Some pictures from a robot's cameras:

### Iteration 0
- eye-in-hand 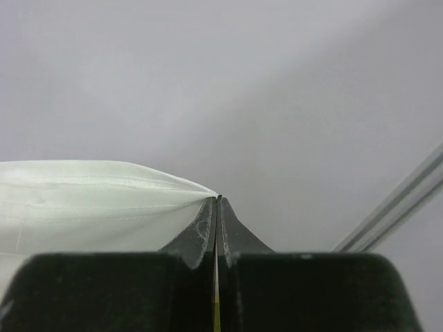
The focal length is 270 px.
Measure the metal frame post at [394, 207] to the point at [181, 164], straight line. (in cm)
The metal frame post at [394, 207] and the point at [181, 164] are 31.6 centimetres apart.

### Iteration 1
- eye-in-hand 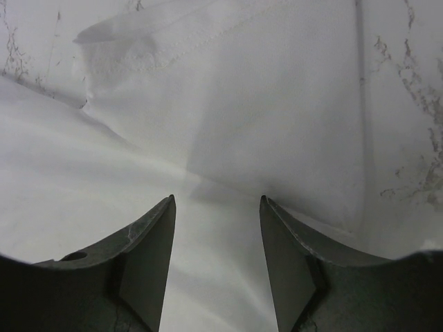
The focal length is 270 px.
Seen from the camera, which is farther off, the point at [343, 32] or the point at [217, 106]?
Of the point at [343, 32] and the point at [217, 106], the more remote from the camera is the point at [217, 106].
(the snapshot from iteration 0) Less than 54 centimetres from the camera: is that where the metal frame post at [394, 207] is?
Yes.
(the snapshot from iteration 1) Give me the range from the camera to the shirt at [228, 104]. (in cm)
The distance from the camera to the shirt at [228, 104] is 15.8 centimetres.
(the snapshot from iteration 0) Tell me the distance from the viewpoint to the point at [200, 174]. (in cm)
The point at [200, 174] sits 36.6 centimetres from the camera.
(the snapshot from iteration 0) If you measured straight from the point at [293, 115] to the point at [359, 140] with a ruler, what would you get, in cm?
The distance of the point at [293, 115] from the point at [359, 140] is about 10.1 centimetres.
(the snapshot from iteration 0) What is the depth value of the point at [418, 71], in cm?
The range from the camera to the point at [418, 71] is 30.2 centimetres.
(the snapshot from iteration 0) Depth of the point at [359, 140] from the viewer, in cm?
The camera is separated from the point at [359, 140] by 35.0 centimetres.
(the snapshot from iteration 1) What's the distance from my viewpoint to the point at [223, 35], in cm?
The distance between the camera and the point at [223, 35] comes out to 15.5 centimetres.
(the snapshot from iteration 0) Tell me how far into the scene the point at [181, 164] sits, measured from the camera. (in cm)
The depth of the point at [181, 164] is 35.4 centimetres.
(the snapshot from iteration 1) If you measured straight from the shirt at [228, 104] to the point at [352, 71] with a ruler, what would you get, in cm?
distance from the shirt at [228, 104] to the point at [352, 71] is roughly 6.7 centimetres
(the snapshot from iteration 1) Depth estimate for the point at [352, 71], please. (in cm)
The estimated depth of the point at [352, 71] from the camera is 13.5 centimetres.
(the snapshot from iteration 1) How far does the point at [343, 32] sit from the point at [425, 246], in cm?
Taking depth into account, the point at [425, 246] and the point at [343, 32] are 11.5 centimetres apart.
